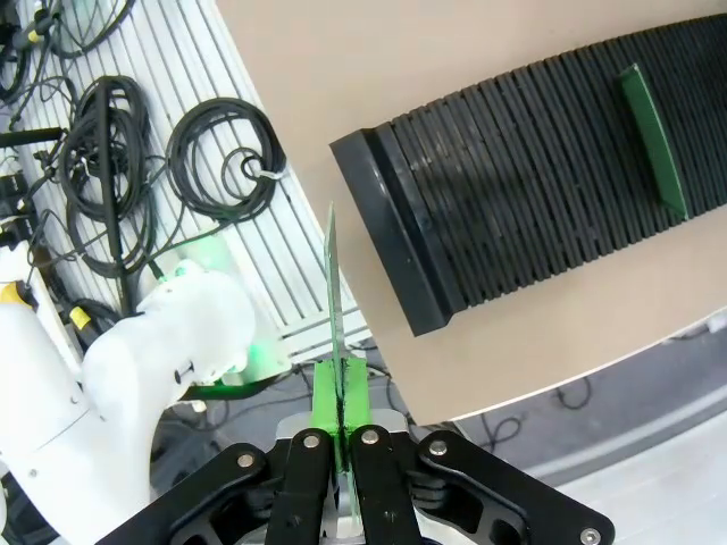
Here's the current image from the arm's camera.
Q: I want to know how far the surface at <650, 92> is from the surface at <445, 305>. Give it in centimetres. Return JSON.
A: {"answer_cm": 27.1}
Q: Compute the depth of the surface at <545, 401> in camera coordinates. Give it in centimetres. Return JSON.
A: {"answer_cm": 133.5}
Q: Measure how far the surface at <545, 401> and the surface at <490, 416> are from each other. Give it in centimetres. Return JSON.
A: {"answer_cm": 21.0}
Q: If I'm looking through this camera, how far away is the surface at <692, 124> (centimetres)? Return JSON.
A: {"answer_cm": 27.1}
